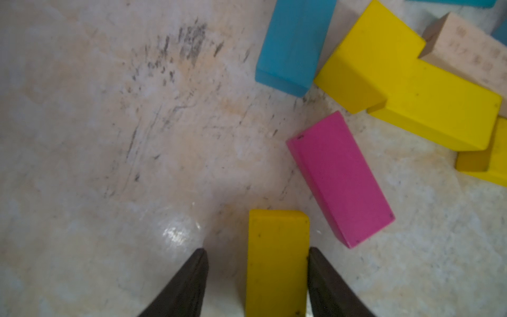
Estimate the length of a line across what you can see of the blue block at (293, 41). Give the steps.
Actual size: about 2.8 cm
Opposite edges: (266, 33), (321, 49)
Size in the image = sqrt((321 - 266)^2 + (49 - 33)^2) = 57 px
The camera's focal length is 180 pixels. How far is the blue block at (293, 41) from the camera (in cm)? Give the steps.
Depth = focal length * actual size / size in the image = 180 * 2.8 / 57 = 8.8 cm
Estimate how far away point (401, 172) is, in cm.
10.6
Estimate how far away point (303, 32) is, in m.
0.088
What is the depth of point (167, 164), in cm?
9.8
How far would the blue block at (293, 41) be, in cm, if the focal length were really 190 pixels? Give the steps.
Depth = focal length * actual size / size in the image = 190 * 2.8 / 57 = 9.3 cm
